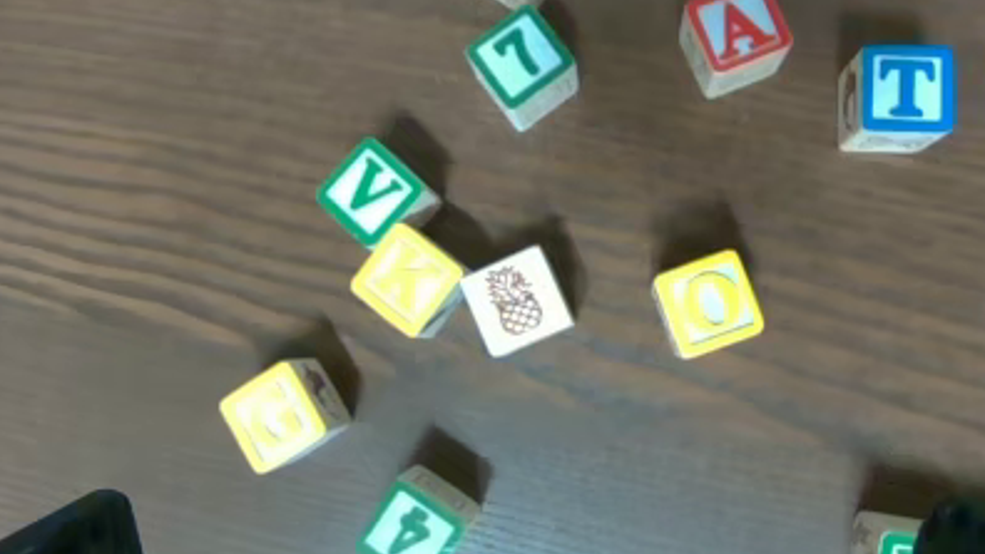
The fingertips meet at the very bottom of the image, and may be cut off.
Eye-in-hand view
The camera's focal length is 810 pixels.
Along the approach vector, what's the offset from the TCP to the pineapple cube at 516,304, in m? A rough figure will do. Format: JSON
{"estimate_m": 0.17}

